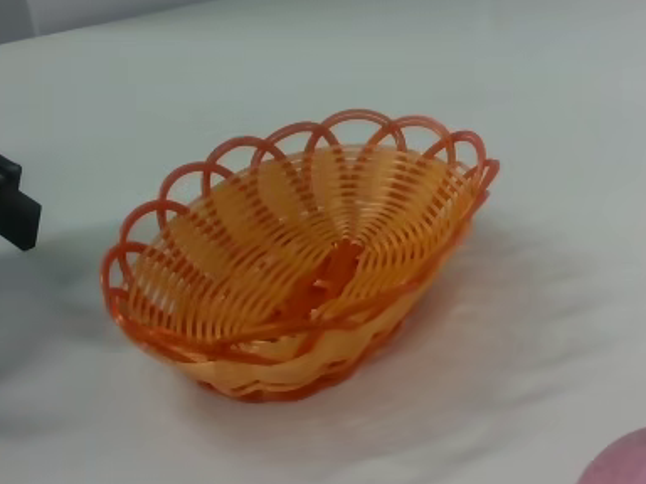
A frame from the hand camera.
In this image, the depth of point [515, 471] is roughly 30.2 centimetres.
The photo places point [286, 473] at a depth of 30.9 centimetres.
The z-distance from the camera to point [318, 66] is 65.3 centimetres.
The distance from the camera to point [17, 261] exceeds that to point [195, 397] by 10.2 centimetres.
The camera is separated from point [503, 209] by 44.9 centimetres.
